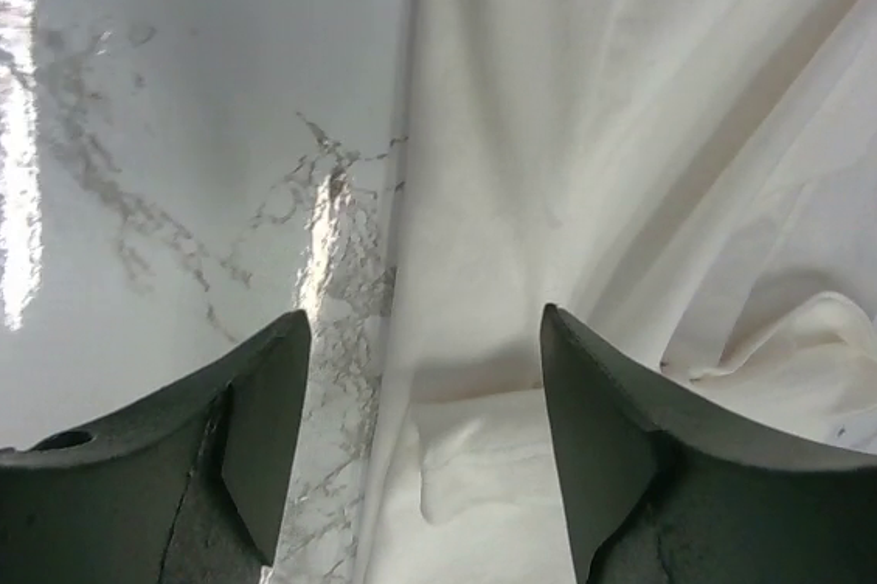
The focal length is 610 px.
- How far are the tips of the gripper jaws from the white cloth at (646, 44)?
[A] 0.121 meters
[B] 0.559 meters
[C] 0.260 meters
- [A]
